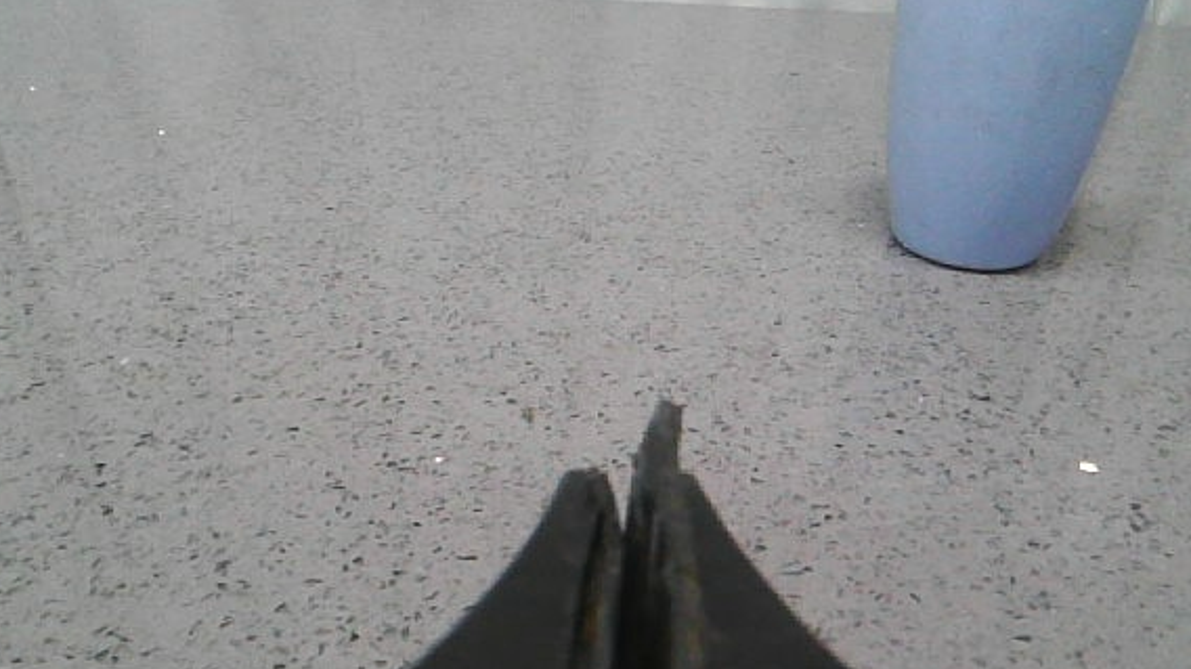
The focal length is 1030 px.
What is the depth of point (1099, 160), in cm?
47.4
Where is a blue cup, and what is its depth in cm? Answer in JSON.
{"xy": [1018, 13], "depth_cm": 30.4}
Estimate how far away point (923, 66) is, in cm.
33.1
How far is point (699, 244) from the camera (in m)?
0.369
